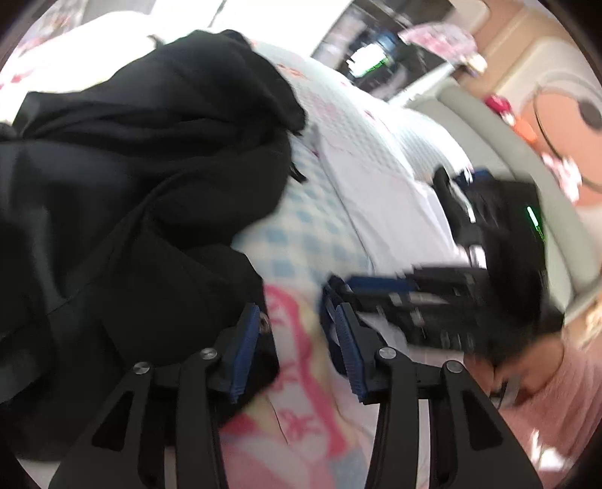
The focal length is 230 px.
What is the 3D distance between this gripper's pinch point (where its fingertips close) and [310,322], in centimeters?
2.1

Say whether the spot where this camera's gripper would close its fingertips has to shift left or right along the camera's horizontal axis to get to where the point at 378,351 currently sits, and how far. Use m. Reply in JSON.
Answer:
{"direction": "right", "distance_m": 0.031}

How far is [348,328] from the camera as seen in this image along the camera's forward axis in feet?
0.317

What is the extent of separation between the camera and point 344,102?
67.2 cm

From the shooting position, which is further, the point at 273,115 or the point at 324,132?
the point at 324,132

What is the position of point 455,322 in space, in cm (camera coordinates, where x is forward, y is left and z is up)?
(9.3, -8.0, -3.6)

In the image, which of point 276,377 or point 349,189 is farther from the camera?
point 349,189

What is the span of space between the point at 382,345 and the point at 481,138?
1422 millimetres

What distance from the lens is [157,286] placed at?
3.57 inches

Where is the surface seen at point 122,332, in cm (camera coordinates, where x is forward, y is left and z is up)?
(7.1, 7.0, -3.4)

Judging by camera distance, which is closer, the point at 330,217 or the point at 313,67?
the point at 330,217

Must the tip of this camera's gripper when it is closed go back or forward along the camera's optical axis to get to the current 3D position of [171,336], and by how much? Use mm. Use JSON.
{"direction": "back", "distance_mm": 47}

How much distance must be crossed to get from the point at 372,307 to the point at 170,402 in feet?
0.364

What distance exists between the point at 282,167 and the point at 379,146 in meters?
0.419

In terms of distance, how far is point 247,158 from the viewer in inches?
7.77

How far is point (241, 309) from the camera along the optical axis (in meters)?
0.115

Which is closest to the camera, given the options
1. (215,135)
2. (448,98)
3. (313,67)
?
(215,135)

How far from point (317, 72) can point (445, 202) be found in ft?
2.442

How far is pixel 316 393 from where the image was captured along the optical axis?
0.363 feet

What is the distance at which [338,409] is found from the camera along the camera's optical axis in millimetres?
110

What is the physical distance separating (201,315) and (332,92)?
0.855 m

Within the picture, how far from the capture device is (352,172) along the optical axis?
334 millimetres

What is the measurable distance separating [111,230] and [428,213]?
536mm

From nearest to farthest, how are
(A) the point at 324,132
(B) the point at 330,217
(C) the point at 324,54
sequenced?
(B) the point at 330,217
(A) the point at 324,132
(C) the point at 324,54

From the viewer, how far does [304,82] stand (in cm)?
61.2

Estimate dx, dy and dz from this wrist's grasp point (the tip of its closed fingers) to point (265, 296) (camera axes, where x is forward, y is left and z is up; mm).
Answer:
(9, 18, 6)

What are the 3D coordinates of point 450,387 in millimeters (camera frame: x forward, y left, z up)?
(54, -51, -45)
